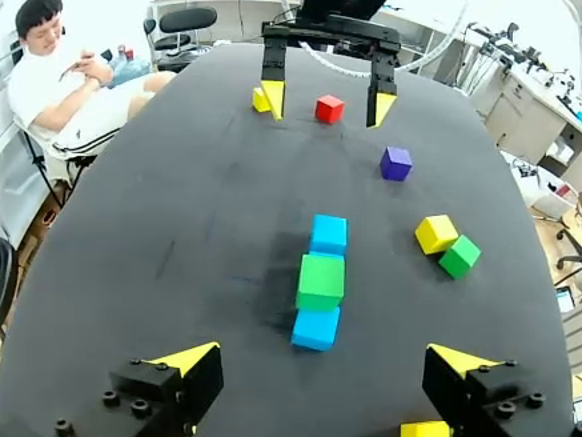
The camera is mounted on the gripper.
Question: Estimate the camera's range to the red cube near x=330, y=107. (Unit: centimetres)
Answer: The depth is 37.5 centimetres.

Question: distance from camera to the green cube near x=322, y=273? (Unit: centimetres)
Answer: The depth is 19.3 centimetres.

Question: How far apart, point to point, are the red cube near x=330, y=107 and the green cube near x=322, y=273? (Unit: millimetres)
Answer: Somewhere around 287 millimetres.

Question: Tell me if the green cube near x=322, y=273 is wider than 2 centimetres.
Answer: yes

